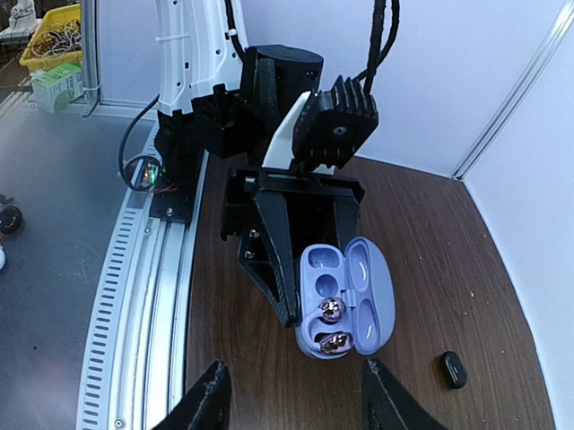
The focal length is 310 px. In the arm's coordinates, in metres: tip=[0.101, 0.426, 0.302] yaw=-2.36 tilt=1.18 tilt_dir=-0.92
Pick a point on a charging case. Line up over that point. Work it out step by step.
Charging case: pixel (355, 277)
Spot straight below the gripper: (225, 419)
Gap right in the picture: about 0.043 m
Gap up in the picture: about 0.062 m
Picture right, in the arm's axes = (cos(yaw), sin(yaw)) = (cos(-2.36), sin(-2.36)) = (-0.710, -0.704)
Picture up, in the arm's axes = (-sin(yaw), cos(yaw)) = (0.704, -0.710)
Move = gap right * picture right + gap up * picture up = 0.043 * (-0.710, -0.704) + 0.062 * (0.704, -0.710) = (0.013, -0.074) m
New position = tip + move = (0.101, 0.426) + (0.013, -0.074) = (0.114, 0.352) m
Distance to move = sqrt(0.013^2 + (-0.074)^2) = 0.075 m
Lined up already (within 0.02 m)? 0.075 >= 0.02, so no
